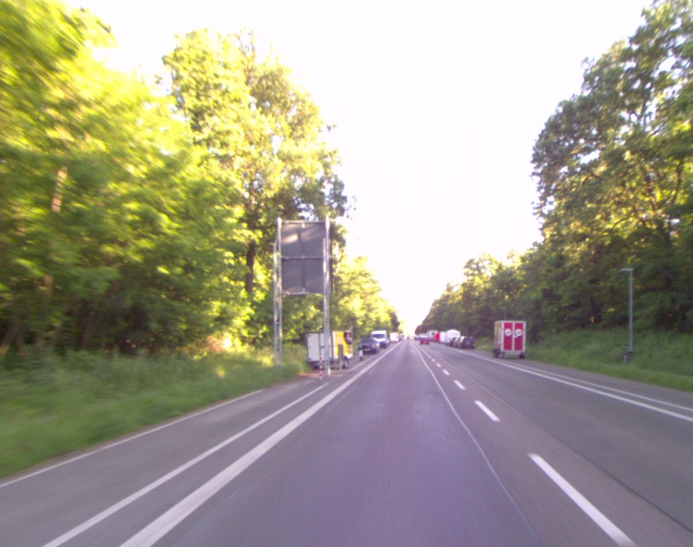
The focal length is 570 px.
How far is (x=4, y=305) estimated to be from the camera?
1878cm

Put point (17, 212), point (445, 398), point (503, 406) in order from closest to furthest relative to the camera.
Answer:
1. point (503, 406)
2. point (445, 398)
3. point (17, 212)

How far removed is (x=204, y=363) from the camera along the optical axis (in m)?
29.0

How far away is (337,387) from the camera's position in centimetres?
1888

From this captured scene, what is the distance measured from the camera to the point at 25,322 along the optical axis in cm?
1907

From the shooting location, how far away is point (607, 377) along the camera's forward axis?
20219mm

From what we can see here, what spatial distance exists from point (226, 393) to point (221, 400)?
0.60 meters

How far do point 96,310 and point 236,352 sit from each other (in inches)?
402

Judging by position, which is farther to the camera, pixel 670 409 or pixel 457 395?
pixel 457 395

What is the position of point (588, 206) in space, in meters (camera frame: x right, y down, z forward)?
(16.26, -4.36, 36.88)

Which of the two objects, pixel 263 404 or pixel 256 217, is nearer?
pixel 263 404

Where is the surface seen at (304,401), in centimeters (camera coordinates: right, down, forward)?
(-99, 341, 1480)

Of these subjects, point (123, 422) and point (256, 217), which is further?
point (256, 217)

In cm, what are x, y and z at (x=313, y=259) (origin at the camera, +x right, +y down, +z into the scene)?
(-121, -50, 2489)

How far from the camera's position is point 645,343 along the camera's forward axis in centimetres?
3101

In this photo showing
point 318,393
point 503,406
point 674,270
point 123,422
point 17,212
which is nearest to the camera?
point 123,422

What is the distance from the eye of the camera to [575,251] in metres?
42.4

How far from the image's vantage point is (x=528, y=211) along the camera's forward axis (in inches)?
1716

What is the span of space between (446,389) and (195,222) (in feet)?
40.8

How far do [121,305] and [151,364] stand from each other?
2.55m

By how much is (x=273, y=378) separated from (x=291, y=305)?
1140 inches

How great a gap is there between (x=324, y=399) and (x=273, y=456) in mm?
7254

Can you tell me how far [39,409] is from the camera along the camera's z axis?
45.8ft
